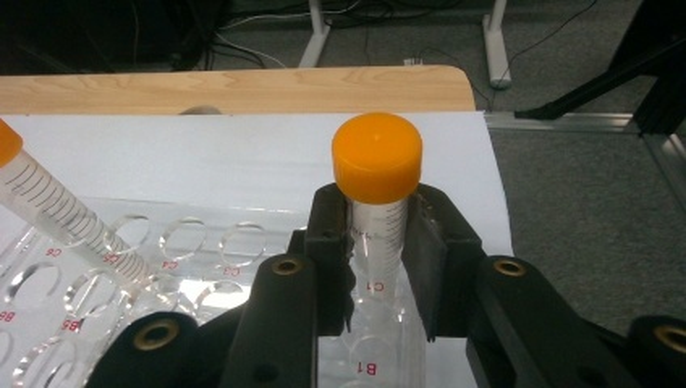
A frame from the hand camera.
[request] Do you know how wide the orange cap at pixel (377, 139) is in mm?
[reply] around 16 mm
